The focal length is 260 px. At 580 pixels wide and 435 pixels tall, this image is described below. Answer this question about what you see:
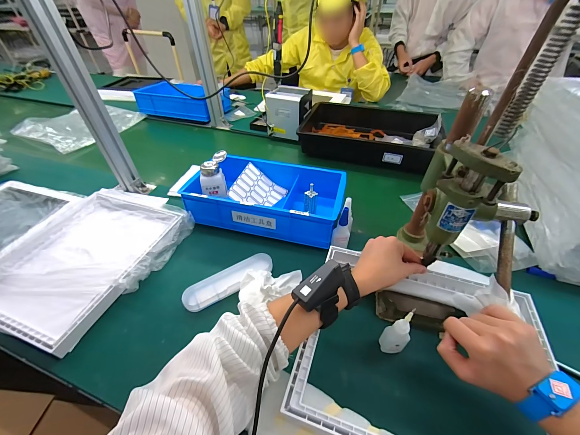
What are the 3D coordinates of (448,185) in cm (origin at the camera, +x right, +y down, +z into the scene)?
(20.2, -4.1, 32.8)

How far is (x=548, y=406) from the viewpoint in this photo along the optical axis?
0.28 m

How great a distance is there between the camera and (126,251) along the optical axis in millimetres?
539

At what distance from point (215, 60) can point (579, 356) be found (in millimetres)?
2011

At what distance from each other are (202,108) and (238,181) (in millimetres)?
516

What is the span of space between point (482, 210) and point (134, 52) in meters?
2.64

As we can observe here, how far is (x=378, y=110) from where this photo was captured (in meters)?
1.06

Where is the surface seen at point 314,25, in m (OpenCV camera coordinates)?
(0.113, -0.882, 1.182)

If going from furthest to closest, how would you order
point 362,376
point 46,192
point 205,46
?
point 205,46 > point 46,192 > point 362,376

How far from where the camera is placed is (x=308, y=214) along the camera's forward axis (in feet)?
1.65

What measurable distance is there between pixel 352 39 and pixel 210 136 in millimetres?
709

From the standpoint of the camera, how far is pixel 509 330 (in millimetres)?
297

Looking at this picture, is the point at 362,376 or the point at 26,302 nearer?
the point at 362,376

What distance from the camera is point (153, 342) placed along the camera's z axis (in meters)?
0.43

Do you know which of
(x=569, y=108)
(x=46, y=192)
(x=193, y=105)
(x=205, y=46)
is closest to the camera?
(x=569, y=108)

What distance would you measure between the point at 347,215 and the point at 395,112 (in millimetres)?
756

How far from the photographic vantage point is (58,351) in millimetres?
403

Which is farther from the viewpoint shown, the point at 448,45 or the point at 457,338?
the point at 448,45

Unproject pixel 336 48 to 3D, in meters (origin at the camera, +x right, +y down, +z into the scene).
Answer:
(0.206, -0.747, 1.138)

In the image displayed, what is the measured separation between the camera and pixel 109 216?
24.41 inches

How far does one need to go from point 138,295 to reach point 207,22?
5.705ft

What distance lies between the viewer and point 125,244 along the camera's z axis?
554 millimetres

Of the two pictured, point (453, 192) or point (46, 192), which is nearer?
point (453, 192)
